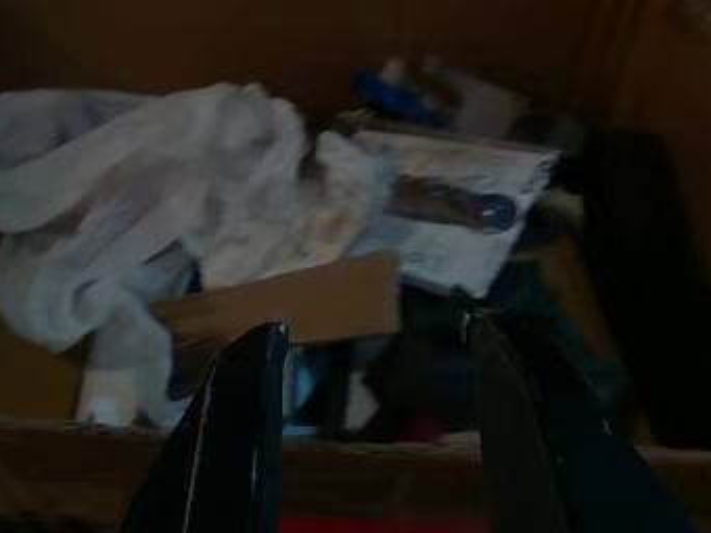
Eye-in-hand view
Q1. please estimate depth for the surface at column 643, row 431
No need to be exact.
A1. 40 cm

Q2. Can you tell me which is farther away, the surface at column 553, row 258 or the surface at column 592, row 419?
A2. the surface at column 553, row 258

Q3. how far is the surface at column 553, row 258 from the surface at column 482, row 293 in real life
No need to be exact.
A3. 7 cm

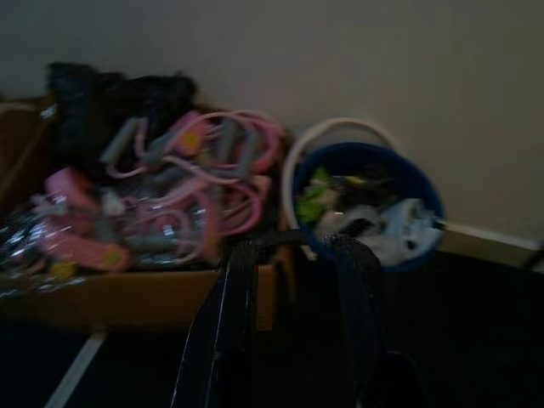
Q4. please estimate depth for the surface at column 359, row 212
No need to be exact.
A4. 68 cm

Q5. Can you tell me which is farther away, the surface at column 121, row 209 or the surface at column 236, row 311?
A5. the surface at column 121, row 209

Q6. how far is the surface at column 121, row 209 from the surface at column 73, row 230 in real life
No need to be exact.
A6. 9 cm

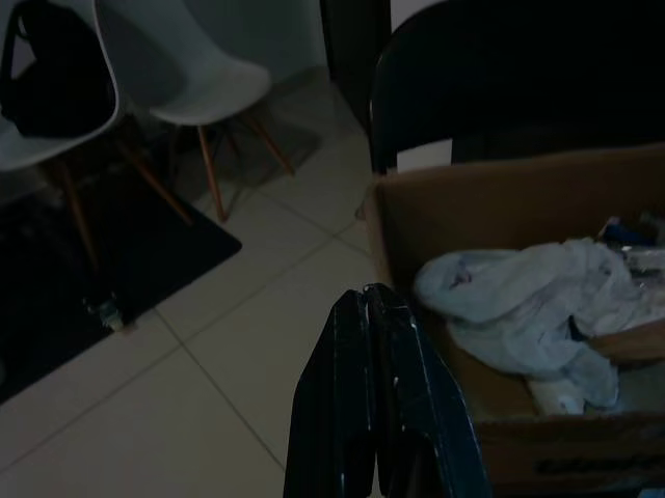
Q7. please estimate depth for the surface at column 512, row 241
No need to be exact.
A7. 56 cm

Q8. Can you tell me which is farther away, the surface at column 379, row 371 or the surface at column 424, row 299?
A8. the surface at column 424, row 299

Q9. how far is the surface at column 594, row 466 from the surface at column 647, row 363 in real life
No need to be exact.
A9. 13 cm

